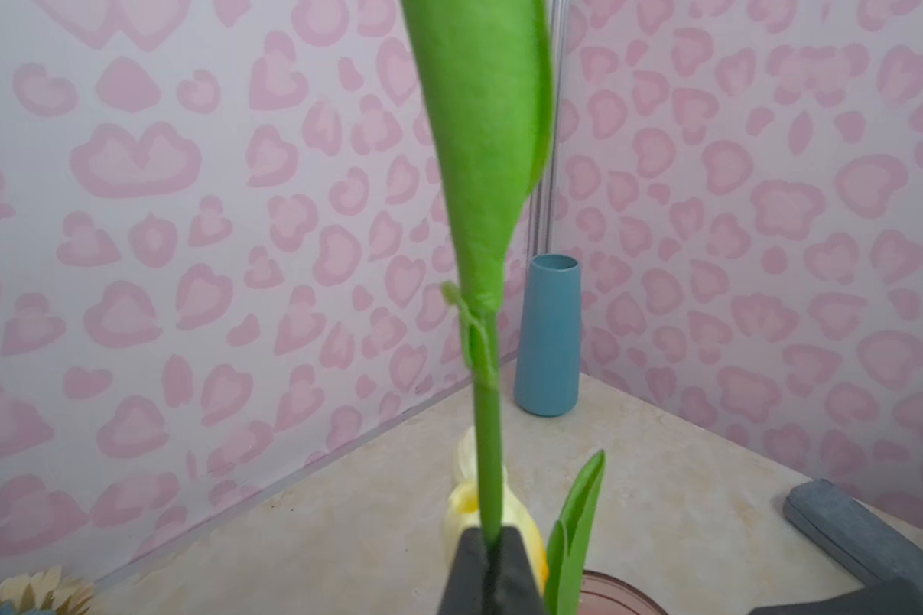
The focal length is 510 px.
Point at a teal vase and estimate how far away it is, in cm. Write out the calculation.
Pixel: (549, 350)
Edge pixels: (521, 333), (580, 337)
Apparent span = sqrt((580 - 521)^2 + (337 - 333)^2) = 59 px
True span: about 8.5 cm
Depth = focal length * true span / apparent span = 510 * 8.5 / 59 = 73.5 cm
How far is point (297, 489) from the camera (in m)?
0.613
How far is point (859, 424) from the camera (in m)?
0.684
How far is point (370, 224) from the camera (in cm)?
67.4
